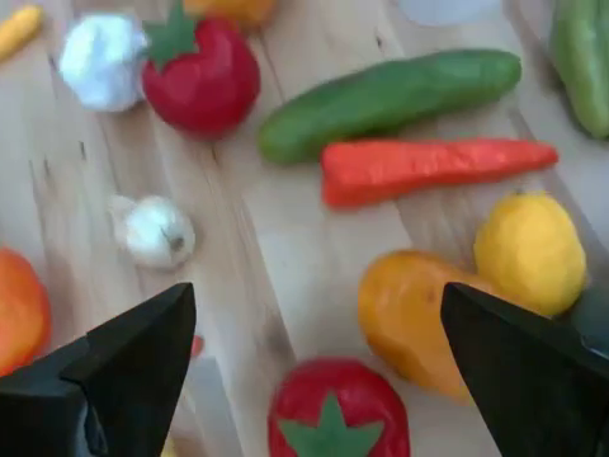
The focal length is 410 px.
Relative to the end effector, the lemon falls on the right.
Relative to my fingers, the orange fruit is on my right.
The move that takes the tool tip to the red tomato, in its own frame, is 1.4 cm to the right, 7.4 cm down and 3.9 cm forward.
Along where the gripper points, the separation between its tips and the lemon is 9.0 cm.
The orange fruit sits 19.3 cm from the camera.
In the end effector frame, the vertical misalignment between the approach axis and the orange fruit is 4.7 cm down.
